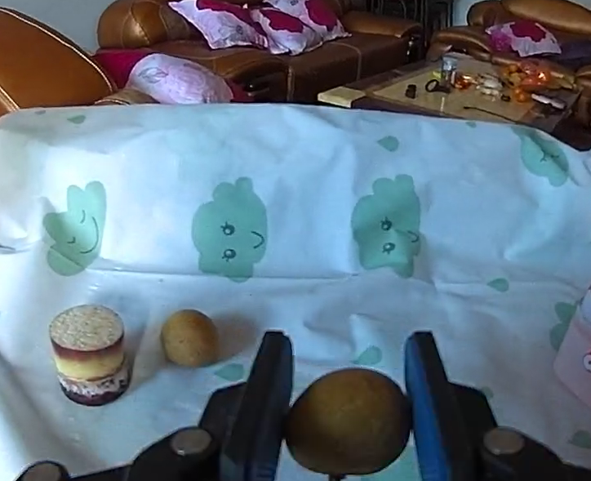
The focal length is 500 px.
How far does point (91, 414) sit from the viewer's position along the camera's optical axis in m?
0.19

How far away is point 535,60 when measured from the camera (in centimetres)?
290.0

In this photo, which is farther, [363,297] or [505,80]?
[505,80]

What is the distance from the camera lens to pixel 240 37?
221.1 cm

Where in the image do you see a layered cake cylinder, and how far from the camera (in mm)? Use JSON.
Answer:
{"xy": [90, 354], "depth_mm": 184}

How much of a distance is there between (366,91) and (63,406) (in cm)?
170.8

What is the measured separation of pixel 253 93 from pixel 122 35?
0.79m

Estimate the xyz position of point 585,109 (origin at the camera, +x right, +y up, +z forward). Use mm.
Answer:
(1895, 856, 2805)

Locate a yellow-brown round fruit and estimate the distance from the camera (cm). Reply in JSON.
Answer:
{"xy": [349, 423], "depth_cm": 9.7}

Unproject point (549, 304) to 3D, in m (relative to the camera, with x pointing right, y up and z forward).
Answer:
(0.143, -0.037, 0.256)

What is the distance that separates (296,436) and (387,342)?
13.6cm

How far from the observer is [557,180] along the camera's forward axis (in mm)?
288

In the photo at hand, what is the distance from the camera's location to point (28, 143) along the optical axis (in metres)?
0.29

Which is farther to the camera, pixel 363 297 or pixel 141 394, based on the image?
pixel 363 297

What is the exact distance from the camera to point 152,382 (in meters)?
0.21

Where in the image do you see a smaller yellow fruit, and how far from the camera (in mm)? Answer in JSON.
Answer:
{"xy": [190, 337], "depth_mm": 208}

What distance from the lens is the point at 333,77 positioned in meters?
2.54

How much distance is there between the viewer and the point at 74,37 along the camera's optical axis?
7.331 ft

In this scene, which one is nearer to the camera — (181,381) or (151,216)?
(181,381)

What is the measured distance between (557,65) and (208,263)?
11.003ft
